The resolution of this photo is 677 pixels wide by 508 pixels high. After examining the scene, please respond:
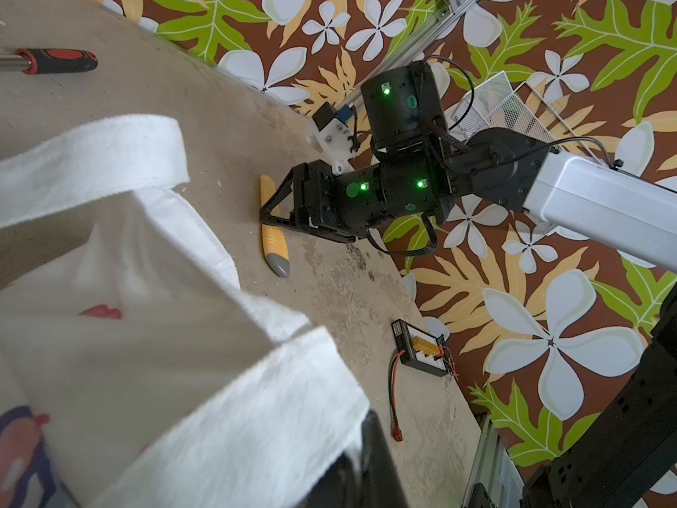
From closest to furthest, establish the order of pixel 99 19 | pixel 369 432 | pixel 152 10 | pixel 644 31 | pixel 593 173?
pixel 369 432
pixel 593 173
pixel 99 19
pixel 152 10
pixel 644 31

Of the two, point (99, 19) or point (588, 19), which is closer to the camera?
point (99, 19)

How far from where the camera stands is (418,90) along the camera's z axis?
11.15 inches

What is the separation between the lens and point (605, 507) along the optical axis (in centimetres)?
32.9

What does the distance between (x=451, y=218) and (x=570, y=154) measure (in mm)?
497

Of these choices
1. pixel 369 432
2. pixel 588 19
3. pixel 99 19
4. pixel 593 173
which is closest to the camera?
pixel 369 432

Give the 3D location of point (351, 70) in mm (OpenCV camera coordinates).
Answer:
(33, -396, 764)

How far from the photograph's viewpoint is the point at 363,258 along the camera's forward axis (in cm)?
63.1

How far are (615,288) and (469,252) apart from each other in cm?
26.2

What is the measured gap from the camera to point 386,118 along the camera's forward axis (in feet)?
0.966

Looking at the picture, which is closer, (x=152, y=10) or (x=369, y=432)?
(x=369, y=432)

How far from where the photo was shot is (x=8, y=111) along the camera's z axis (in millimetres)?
269

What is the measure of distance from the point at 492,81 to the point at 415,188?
1.620ft

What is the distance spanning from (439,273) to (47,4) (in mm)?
722

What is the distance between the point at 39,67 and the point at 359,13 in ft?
1.746

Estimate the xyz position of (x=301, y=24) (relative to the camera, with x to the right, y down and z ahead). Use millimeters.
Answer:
(-65, -389, 602)

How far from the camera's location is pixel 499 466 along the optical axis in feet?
2.069

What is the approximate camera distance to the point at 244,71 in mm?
636

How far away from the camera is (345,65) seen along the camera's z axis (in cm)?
73.9

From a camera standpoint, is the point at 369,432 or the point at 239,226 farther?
the point at 239,226

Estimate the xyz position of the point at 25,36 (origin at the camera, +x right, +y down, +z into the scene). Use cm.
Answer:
(-27.7, -18.2, 31.3)

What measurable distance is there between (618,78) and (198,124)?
2.346 feet

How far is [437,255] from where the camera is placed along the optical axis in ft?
2.513
